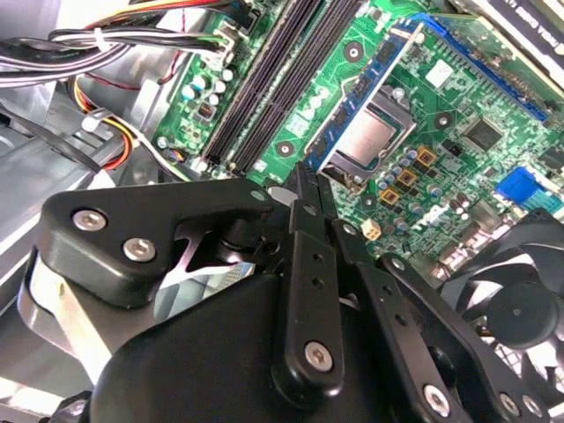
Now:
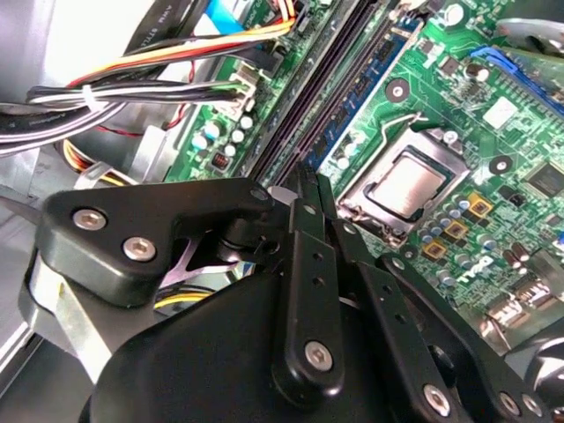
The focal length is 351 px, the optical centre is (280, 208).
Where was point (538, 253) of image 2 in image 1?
[479, 203]
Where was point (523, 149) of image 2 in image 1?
[460, 106]
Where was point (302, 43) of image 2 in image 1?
[274, 9]
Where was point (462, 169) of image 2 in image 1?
[409, 123]
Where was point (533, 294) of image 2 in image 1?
[476, 240]
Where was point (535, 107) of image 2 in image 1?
[467, 69]
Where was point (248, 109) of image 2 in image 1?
[228, 61]
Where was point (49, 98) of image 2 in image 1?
[68, 37]
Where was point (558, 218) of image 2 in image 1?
[493, 171]
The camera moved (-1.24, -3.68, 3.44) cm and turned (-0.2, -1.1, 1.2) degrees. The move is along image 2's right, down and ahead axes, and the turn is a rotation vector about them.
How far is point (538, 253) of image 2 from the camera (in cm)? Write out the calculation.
Match in image 1: (479, 203)
Lens distortion: small
With the camera's turn undone = (479, 203) rotated by (0.2, 1.1, -1.2) degrees = (488, 197)
Parallax in y = 197 - 253 = -56 px
Pixels from centre = 197 - 208 = -11 px
Depth = (focal length * move down - pixels from centre * move ahead) / parallax = (351 * (-3.68) - (-11) * 3.44) / (-56) = (-1291.68 - (-37.84)) / (-56) = -1253.84 / (-56) = 22.4 cm
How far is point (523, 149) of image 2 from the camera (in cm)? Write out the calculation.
Match in image 1: (460, 106)
Lens distortion: small
With the camera's turn undone = (460, 106) rotated by (0.2, 1.1, -1.2) degrees = (467, 100)
Parallax in x = 467 - 523 = -56 px
Pixels from centre = 467 - 280 = 187 px
Depth = (focal length * move right - pixels from centre * move ahead) / parallax = (351 * (-1.24) - 187 * 3.44) / (-56) = (-435.24 - 643.28) / (-56) = -1078.52 / (-56) = 19.3 cm
